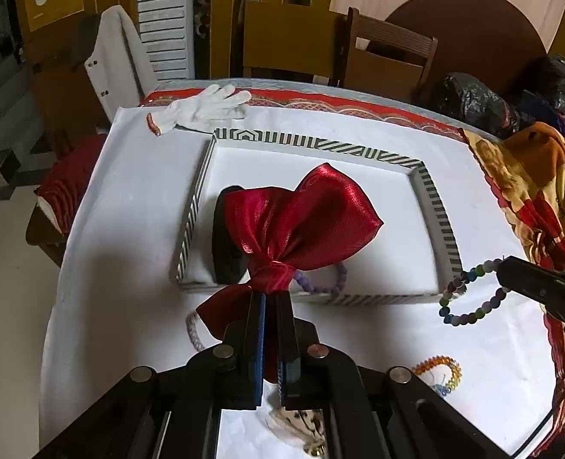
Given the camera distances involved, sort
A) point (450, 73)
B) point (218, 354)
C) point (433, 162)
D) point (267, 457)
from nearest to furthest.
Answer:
point (218, 354) → point (267, 457) → point (433, 162) → point (450, 73)

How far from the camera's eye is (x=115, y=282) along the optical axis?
0.803 ft

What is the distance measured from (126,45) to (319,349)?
96.2 centimetres

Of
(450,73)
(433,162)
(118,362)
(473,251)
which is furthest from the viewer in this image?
(450,73)

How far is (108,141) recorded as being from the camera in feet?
1.202

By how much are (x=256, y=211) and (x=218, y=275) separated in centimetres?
12.7

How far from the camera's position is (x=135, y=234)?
0.919ft

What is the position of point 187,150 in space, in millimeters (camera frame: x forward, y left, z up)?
(366, 141, 119)

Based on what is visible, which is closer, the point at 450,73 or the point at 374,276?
the point at 374,276

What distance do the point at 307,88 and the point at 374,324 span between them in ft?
1.607

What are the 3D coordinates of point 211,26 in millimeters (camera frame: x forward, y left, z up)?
(733, 252, 745)

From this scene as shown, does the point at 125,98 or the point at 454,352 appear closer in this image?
the point at 454,352

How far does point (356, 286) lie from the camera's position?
0.940 feet

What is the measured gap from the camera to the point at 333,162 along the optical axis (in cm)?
38.9

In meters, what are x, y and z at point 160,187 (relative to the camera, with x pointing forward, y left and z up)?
(0.322, 0.162, 0.056)

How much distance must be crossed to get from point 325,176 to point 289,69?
93.2cm

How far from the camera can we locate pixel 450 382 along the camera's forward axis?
23.2cm

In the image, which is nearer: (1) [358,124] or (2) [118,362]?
(2) [118,362]

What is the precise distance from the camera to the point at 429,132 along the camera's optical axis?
20.61 inches

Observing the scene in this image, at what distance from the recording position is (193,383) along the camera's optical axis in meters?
0.062

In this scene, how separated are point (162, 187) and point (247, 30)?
0.762 metres

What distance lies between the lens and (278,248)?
0.424ft

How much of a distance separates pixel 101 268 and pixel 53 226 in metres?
0.608
